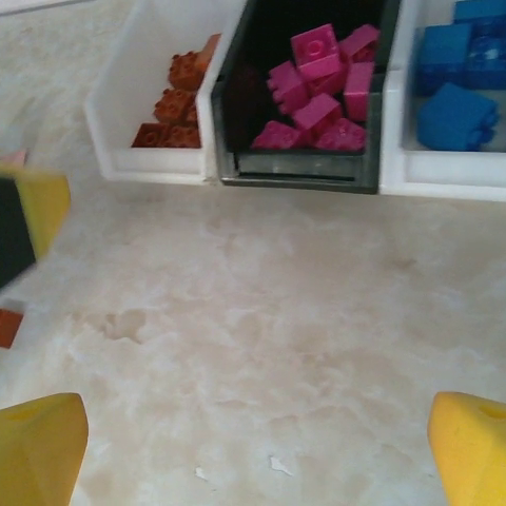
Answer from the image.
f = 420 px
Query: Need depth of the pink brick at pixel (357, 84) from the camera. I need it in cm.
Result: The depth is 31.2 cm.
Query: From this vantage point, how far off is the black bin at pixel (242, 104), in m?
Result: 0.319 m or so.
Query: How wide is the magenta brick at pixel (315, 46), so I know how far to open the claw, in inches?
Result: I'd put it at 1.3 in.
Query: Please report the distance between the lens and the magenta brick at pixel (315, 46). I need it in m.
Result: It's 0.330 m away.
